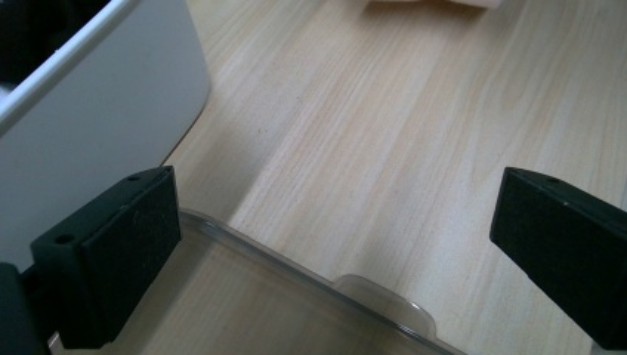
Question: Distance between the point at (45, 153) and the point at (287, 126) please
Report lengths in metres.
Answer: 0.099

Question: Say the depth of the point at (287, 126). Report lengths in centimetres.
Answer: 16.4

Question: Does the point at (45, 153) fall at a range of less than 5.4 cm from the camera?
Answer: no

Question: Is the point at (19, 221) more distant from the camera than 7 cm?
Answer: yes

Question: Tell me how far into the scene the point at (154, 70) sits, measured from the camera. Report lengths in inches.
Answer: 4.7

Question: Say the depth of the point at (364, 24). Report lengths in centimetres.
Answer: 19.0

